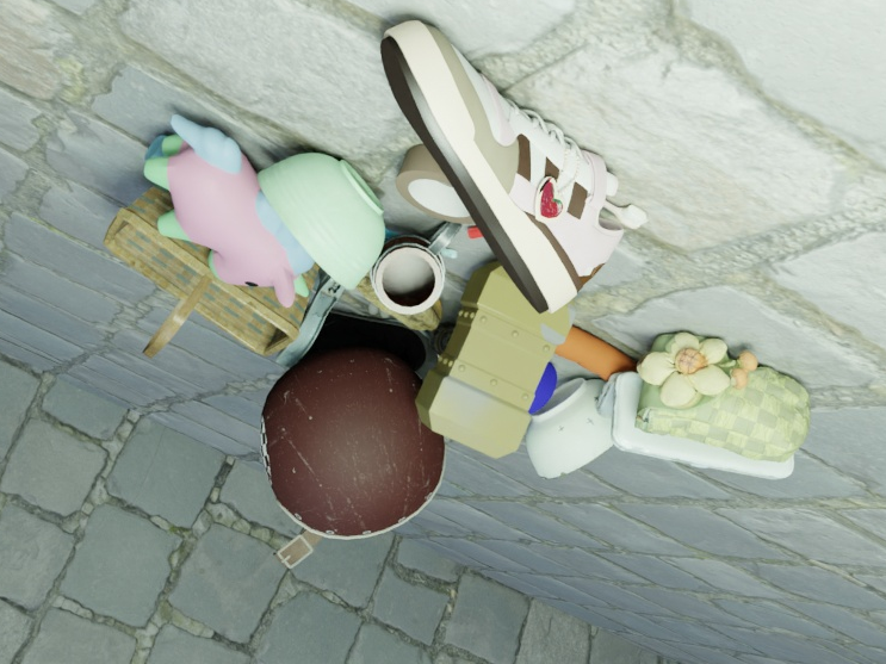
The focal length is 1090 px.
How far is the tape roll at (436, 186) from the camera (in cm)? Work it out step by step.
Edge pixels: (412, 146), (466, 225)
Real span across the view ≈ 9.0 cm
Span in the image = sqrt((466 - 412)^2 + (225 - 146)^2) = 96 px
Depth = focal length * real span / span in the image = 1090 * 9.0 / 96 = 102.2 cm
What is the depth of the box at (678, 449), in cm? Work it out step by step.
Edge pixels: (606, 383), (786, 477)
Real span across the view ≈ 23.1 cm
Span in the image = sqrt((786 - 606)^2 + (477 - 383)^2) = 203 px
Depth = focal length * real span / span in the image = 1090 * 23.1 / 203 = 124.0 cm
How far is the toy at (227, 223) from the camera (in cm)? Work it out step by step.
Edge pixels: (170, 119), (291, 306)
Real span across the view ≈ 23.4 cm
Span in the image = sqrt((291 - 170)^2 + (306 - 119)^2) = 223 px
Depth = focal length * real span / span in the image = 1090 * 23.4 / 223 = 114.4 cm
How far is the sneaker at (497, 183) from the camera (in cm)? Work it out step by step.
Edge pixels: (380, 42), (616, 246)
Real span across the view ≈ 25.2 cm
Span in the image = sqrt((616 - 380)^2 + (246 - 42)^2) = 312 px
Depth = focal length * real span / span in the image = 1090 * 25.2 / 312 = 88.0 cm
